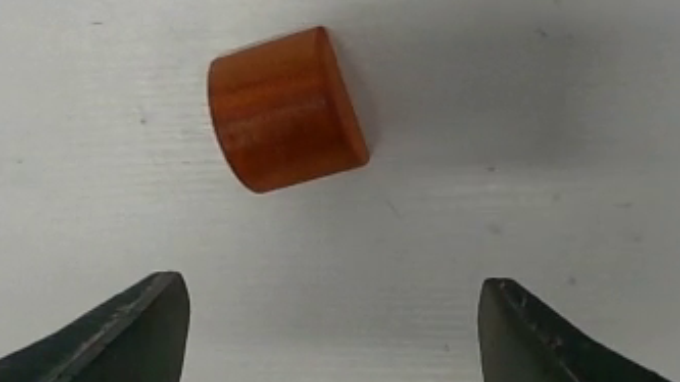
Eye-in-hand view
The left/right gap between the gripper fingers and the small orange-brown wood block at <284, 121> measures 12 millimeters to the left.
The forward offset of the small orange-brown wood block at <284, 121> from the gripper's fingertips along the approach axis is 44 millimeters.
